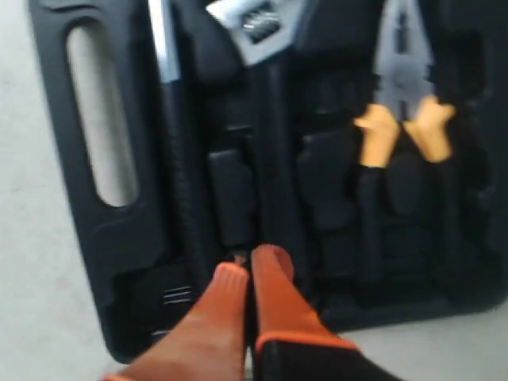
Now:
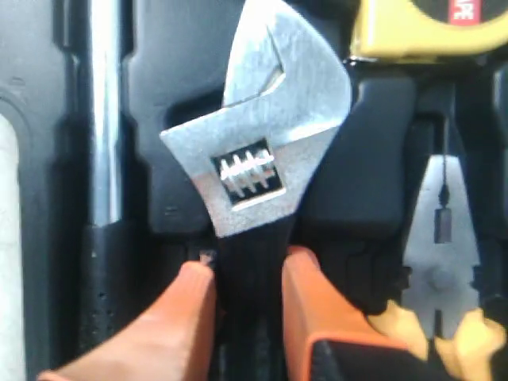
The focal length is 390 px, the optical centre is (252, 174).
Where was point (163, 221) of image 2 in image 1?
[207, 73]
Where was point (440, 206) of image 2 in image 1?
[398, 27]
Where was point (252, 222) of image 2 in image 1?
[264, 54]
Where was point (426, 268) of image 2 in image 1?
[392, 74]
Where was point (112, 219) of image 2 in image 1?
[174, 78]
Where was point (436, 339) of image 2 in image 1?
[404, 122]
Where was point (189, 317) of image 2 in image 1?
on the gripper
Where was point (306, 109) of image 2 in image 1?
out of view
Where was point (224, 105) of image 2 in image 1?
out of view
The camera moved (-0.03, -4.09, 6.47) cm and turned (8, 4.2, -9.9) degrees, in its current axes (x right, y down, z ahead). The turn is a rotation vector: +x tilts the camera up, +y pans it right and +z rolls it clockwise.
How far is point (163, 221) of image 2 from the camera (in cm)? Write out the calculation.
Same point in image 1: (207, 73)
Lens distortion: small
Corrected for the turn = (207, 73) rotated by (-8, -4.2, 9.9) degrees = (193, 120)
Disparity in y = 120 - 221 = -101 px
Pixels from centre = 120 - 174 = -54 px
Depth = (focal length · move down - pixels from centre · move ahead) / disparity = (390 · (-4.09) - (-54) · 6.47) / (-101) = (-1595.1 - (-349.38)) / (-101) = -1245.72 / (-101) = 12.3 cm
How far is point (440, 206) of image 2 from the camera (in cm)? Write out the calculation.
Same point in image 1: (398, 27)
Lens distortion: small
Corrected for the turn = (398, 27) rotated by (-8, -4.2, 9.9) degrees = (379, 112)
Disparity in y = 112 - 206 = -94 px
Pixels from centre = 112 - 174 = -62 px
Depth = (focal length · move down - pixels from centre · move ahead) / disparity = (390 · (-4.09) - (-62) · 6.47) / (-94) = (-1595.1 - (-401.14)) / (-94) = -1193.96 / (-94) = 12.7 cm
